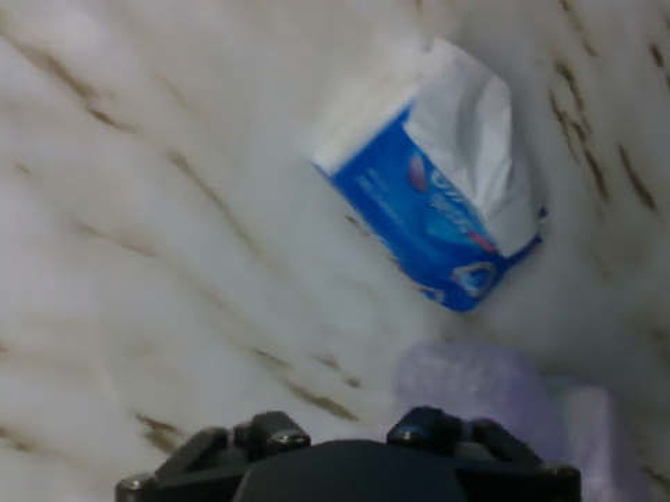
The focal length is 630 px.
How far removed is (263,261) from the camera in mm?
390

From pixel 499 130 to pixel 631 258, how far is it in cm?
20.8

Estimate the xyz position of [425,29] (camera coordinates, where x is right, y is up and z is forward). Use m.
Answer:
(0.053, 0.131, 0.371)

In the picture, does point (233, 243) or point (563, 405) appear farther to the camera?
point (563, 405)

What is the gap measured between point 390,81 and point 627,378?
344mm

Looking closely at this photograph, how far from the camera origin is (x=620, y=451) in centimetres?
42.3

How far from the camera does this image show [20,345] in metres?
0.361

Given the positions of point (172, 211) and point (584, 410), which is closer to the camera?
point (172, 211)

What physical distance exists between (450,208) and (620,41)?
0.182 m

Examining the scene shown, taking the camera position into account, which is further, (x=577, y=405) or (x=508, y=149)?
(x=577, y=405)

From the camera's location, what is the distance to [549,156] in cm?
43.0

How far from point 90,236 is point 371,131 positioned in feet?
0.539

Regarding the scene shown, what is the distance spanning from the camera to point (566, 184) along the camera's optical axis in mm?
443

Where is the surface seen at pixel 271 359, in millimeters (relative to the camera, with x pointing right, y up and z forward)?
(-42, -71, 416)

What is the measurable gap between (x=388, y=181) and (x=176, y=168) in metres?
0.118

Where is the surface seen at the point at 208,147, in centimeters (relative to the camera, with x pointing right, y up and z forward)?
(-7.0, 5.8, 35.5)

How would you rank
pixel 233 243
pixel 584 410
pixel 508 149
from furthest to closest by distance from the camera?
pixel 584 410 > pixel 233 243 > pixel 508 149

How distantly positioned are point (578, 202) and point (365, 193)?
0.191 m

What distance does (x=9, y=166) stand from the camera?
1.074ft

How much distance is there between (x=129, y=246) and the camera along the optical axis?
360 millimetres

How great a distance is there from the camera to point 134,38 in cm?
32.5

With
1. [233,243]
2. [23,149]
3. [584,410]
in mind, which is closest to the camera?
[23,149]

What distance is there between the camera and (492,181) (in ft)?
1.161
